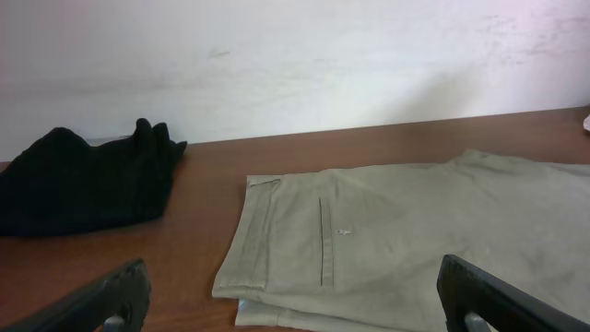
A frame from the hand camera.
Query: Quick one: depth of the point at 292,236, in mm? Just the number.
Result: 368
Query: I need to know: is the point at 445,79 over 340 mm from the camera? Reply YES or NO.
Result: YES.
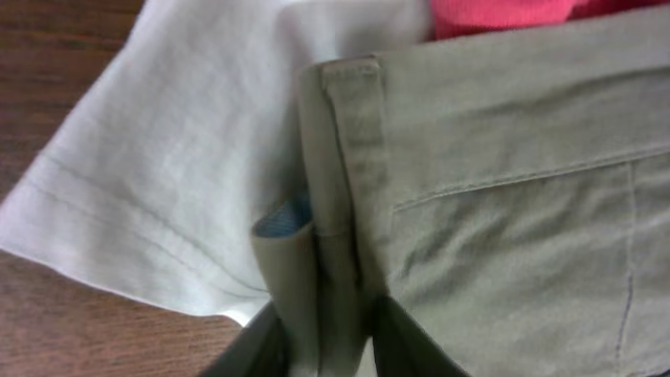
Query: Quick one: depth of the point at 653,192, in mm? Just the number.
Result: 112
Query: I need to know: is the point at 125,163 over 200 mm from the camera? Reply YES or NO.
Result: NO.
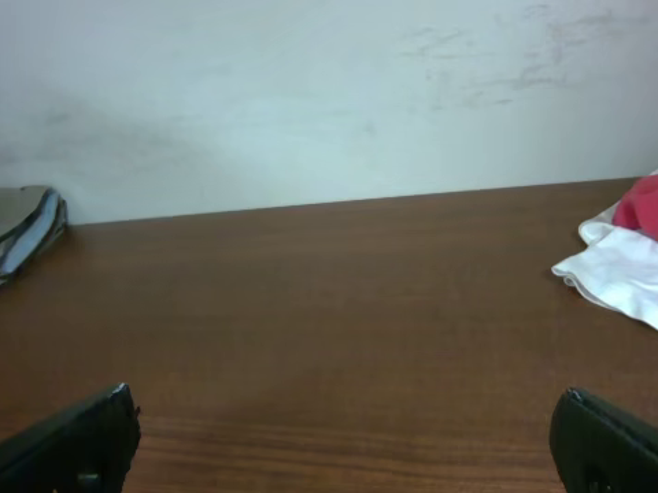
Query: Quick one: depth of the point at 391,137, in mm? Just the number.
Result: 583
Query: I need to know: is the point at 104,388 over 260 mm from the camera? Reply YES or NO.
Result: YES.
